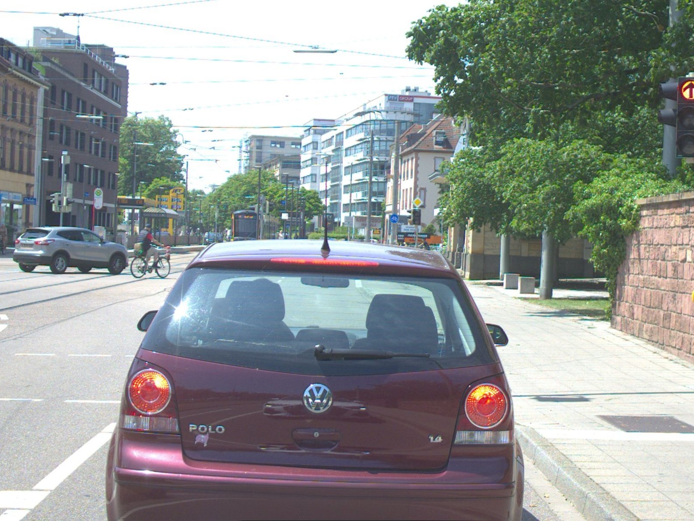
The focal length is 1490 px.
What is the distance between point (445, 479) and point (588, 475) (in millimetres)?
4049

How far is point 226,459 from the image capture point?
5.42m

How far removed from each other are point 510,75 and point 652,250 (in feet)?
27.2

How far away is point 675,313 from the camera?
65.5ft

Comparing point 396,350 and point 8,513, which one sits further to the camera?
point 8,513

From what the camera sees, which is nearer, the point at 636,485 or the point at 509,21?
the point at 636,485

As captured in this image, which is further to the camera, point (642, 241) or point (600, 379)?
point (642, 241)

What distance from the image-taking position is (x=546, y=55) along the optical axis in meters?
26.6

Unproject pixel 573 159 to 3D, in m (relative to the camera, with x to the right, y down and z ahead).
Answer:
(6.02, -2.66, 39.52)

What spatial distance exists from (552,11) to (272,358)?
19.5 meters

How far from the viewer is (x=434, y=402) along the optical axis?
541 centimetres

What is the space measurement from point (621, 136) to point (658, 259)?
67.5 feet

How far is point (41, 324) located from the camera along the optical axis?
76.7 ft

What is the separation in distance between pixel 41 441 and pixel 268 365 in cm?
523

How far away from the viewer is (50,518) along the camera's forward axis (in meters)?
7.70

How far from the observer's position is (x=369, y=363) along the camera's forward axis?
214 inches

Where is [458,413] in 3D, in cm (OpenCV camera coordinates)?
(41, 56, 545)

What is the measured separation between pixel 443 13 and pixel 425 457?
2381 centimetres

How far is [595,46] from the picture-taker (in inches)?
1124

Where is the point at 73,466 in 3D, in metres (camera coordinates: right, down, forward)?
(-1.72, 1.28, 9.36)

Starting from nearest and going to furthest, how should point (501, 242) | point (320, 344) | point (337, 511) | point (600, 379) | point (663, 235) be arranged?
1. point (337, 511)
2. point (320, 344)
3. point (600, 379)
4. point (663, 235)
5. point (501, 242)

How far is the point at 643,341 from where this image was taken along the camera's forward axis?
2106 centimetres

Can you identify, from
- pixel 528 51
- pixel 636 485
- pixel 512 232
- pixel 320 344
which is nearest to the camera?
pixel 320 344
